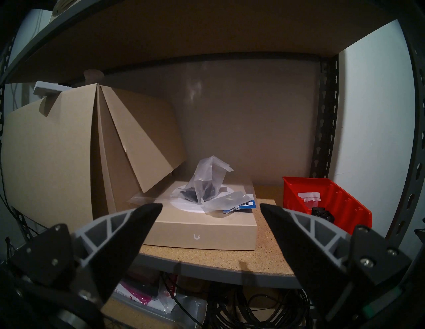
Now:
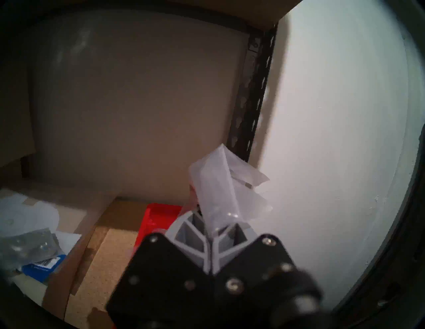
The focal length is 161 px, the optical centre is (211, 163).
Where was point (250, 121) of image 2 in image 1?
[330, 121]
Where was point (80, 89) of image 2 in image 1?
[212, 116]
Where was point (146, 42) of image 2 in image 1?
[253, 80]
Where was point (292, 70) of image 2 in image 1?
[353, 79]
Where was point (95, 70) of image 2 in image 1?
[221, 103]
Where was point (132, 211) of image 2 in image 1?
[255, 189]
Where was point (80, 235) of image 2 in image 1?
[251, 194]
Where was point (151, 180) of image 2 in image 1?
[263, 170]
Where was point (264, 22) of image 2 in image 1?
[329, 54]
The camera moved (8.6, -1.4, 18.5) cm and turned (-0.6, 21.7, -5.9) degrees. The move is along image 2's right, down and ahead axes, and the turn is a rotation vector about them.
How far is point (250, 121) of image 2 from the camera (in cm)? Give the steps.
Same point in image 1: (330, 121)
Lens distortion: too large to triangulate
Depth by eye ≈ 29.3 cm
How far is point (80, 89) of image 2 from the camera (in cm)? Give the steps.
Same point in image 1: (212, 116)
Lens distortion: too large to triangulate
Depth by eye ≈ 25.7 cm
